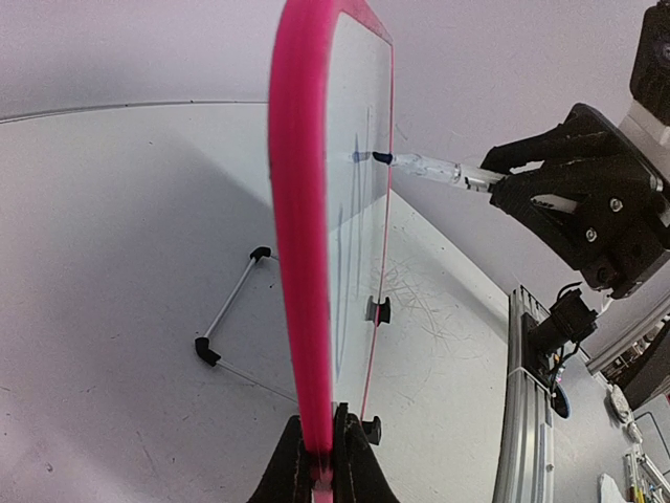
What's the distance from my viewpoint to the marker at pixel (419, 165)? 0.131 m.
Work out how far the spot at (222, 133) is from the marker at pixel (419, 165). 0.495 m.
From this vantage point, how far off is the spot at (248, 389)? 0.267 m.
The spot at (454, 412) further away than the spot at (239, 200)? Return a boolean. False
